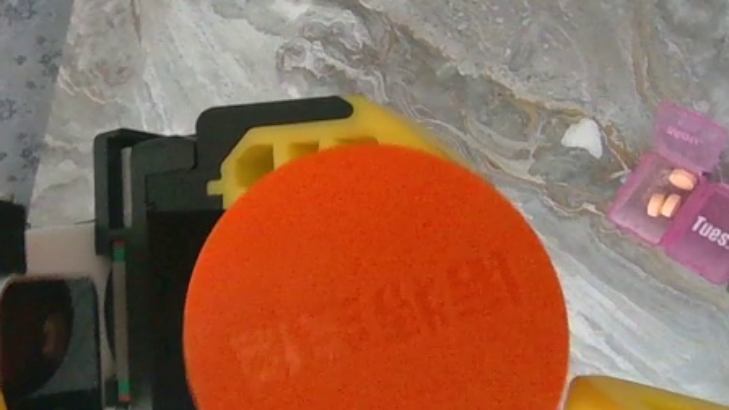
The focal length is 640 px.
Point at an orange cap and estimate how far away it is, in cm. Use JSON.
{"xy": [376, 334], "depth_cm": 7.8}
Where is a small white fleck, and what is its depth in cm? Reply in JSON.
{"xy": [581, 134], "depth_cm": 33.3}
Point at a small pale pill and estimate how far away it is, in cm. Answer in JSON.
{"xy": [684, 179], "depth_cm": 28.9}
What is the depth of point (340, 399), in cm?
7.8
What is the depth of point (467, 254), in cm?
7.8
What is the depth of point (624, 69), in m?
0.320
